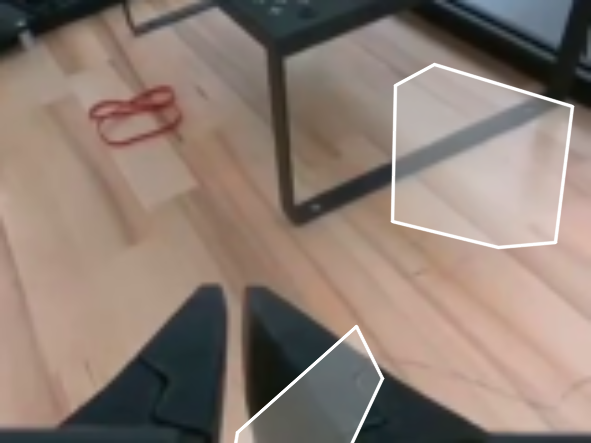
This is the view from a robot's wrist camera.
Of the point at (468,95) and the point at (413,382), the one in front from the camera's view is the point at (413,382).
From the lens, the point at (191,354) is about 3 inches away.
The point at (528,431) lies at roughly 11 inches from the camera.
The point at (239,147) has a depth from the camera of 17 inches.
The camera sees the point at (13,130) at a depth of 19 inches.
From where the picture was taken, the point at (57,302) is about 14 inches away.
